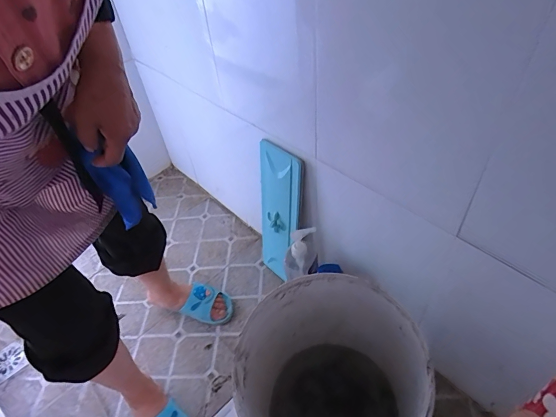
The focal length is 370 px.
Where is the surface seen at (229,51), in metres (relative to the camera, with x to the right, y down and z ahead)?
(-0.100, -0.325, 0.757)

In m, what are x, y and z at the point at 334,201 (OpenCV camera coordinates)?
(0.122, -0.016, 0.784)

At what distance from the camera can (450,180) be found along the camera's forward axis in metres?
0.560

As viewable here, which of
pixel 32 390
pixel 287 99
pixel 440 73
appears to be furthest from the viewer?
pixel 32 390

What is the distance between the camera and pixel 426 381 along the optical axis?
1.762ft

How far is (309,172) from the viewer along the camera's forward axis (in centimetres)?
79.1

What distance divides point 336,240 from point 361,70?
38.4cm

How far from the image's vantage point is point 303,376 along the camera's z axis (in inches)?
31.72

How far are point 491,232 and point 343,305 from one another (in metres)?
0.302

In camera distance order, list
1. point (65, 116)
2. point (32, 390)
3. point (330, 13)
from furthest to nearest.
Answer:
1. point (32, 390)
2. point (330, 13)
3. point (65, 116)

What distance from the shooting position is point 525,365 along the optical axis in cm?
63.8

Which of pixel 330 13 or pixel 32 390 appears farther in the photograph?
pixel 32 390

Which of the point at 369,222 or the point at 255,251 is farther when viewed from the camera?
the point at 255,251

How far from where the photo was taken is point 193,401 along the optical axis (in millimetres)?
861

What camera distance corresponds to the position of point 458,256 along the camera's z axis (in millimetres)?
611

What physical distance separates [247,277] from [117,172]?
615mm

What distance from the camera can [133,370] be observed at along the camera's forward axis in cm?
75.7

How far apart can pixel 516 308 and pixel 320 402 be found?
428 mm

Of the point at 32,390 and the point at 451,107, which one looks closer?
the point at 451,107

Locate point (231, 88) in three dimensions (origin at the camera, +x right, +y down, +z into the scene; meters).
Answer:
(-0.105, -0.271, 0.830)

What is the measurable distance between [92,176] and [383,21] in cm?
47.2

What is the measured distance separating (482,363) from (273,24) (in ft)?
2.463

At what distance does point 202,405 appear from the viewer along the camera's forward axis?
849 millimetres
